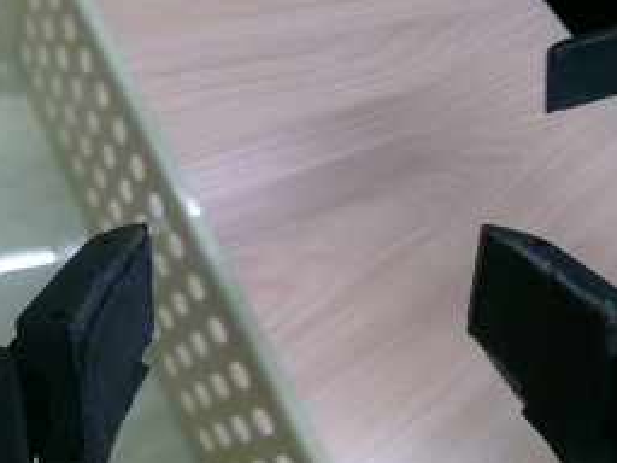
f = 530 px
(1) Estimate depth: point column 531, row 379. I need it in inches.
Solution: 3.3 inches
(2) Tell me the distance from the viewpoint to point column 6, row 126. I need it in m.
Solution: 0.223 metres
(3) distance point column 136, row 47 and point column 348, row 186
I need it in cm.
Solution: 14.3 centimetres
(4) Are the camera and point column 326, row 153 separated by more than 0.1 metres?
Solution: yes
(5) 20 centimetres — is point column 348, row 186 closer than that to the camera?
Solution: no
